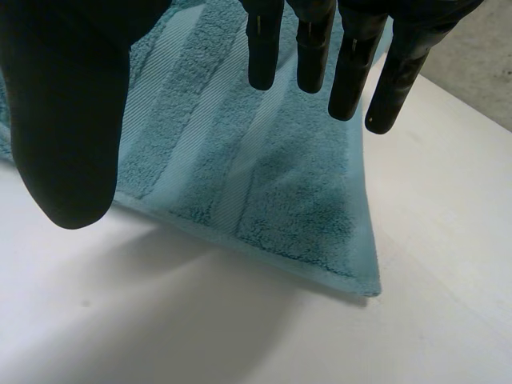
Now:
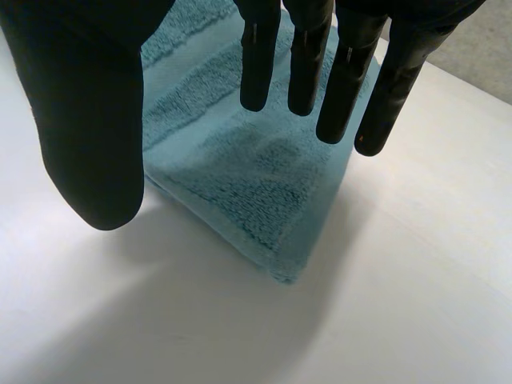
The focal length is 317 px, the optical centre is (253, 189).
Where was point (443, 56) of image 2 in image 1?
[503, 112]
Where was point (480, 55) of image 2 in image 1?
out of view
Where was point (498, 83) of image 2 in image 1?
out of view
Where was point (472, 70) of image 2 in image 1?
out of view
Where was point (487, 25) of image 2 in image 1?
out of view
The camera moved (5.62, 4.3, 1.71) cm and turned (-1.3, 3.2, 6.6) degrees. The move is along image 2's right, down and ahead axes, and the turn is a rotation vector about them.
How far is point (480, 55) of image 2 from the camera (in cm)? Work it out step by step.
In image 1: out of view, so can't triangulate
Depth by eye ≈ 55.7 cm
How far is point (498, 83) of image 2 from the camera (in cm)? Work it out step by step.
In image 1: out of view, so can't triangulate
Depth by eye ≈ 55.7 cm
